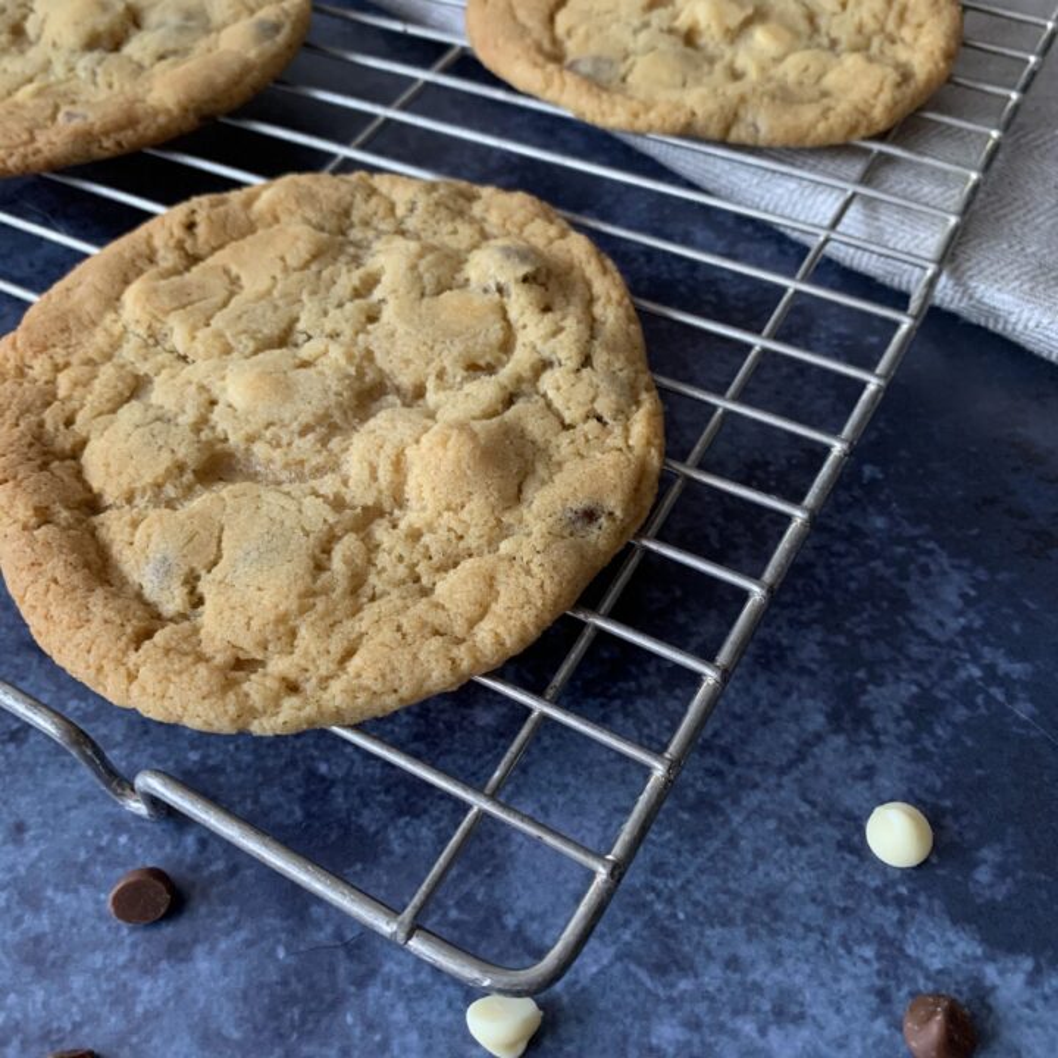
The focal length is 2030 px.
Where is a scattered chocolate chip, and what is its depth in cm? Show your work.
Pixel: (939, 1027)
Edges: (905, 1013), (976, 1046)
Apparent size = sqrt((976 - 905)^2 + (1046 - 1013)^2) = 78 px
Physical size: about 1.0 cm
Depth = focal length * physical size / apparent size = 2030 * 1.0 / 78 = 26.0 cm
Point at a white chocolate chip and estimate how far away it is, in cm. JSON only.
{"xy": [503, 1024], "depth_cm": 26.3}
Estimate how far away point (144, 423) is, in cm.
30.0
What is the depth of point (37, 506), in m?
0.29
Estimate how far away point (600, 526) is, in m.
0.29
